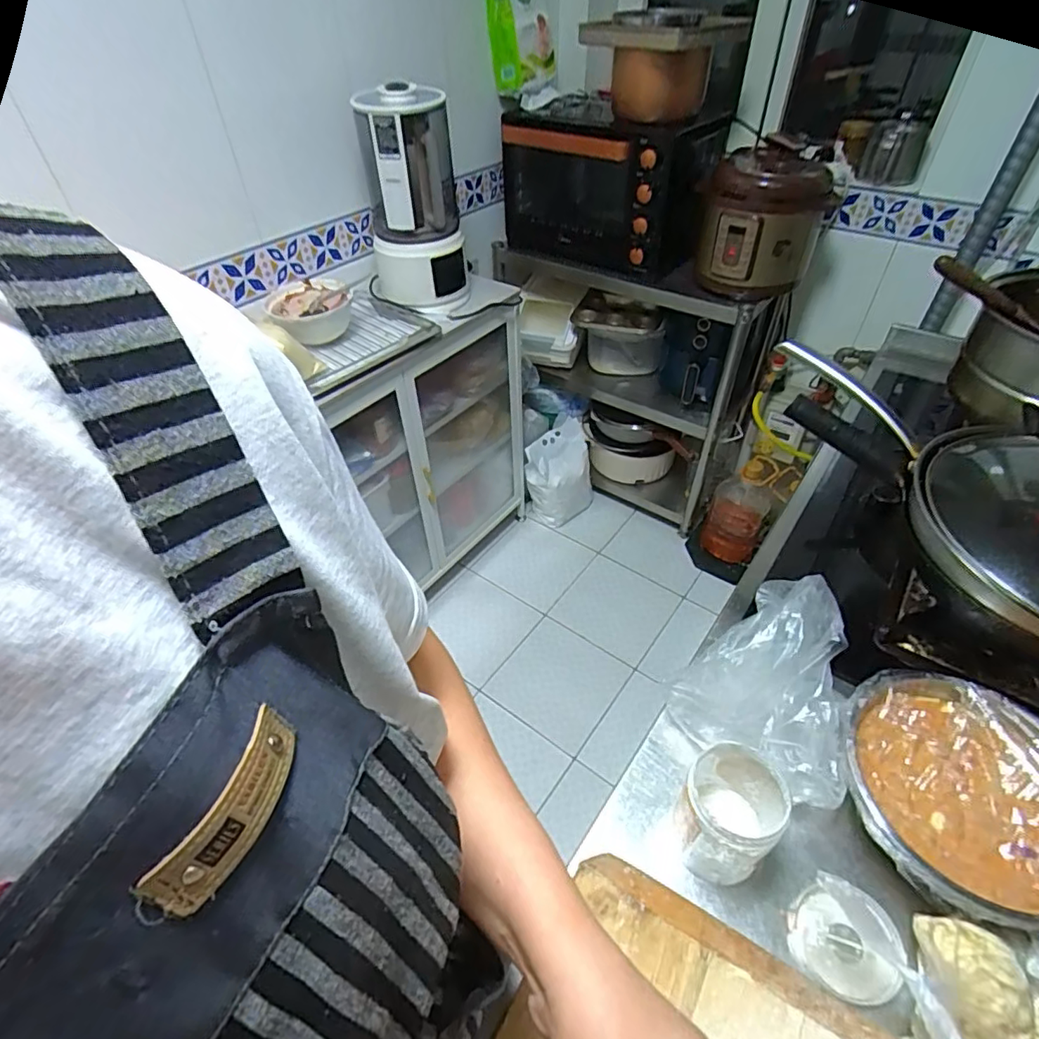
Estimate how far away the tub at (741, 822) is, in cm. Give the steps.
Opposite edges: (732, 742), (732, 886)
True size ≈ 13.1 cm
Apparent size = 886 − 742 = 144 px
Focal length ≈ 560 px
Depth = focal length × true size ÷ apparent size = 560 × 13.1 ÷ 144 = 50.9 cm
